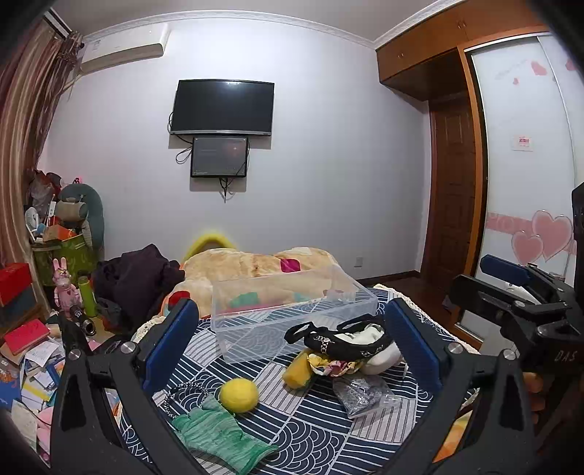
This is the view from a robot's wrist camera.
1. Please tell me the depth of the spot at (366,240) as seen from the camera.
200 centimeters
2. Please tell me the depth of the spot at (382,253) as seen from the camera.
210 centimeters
3. Please tell me the depth of the yellow ball near (239,395) as seen from the camera.
21 centimeters
4. Please tell me the depth of the spot at (460,117) as seen from the camera.
150 centimeters
5. Please tell me the depth of the white cloth bag near (380,360) as seen from the camera.
21 centimeters
6. Please tell me the depth of the spot at (187,368) as seen from the camera.
27 centimeters
7. What's the camera's distance to the blue-and-white patterned bedspread near (321,420)?
20 centimeters
8. Compared with the spot at (285,171), is the spot at (232,134) closer to the camera? Write 1 for yes and 0 for no.
1
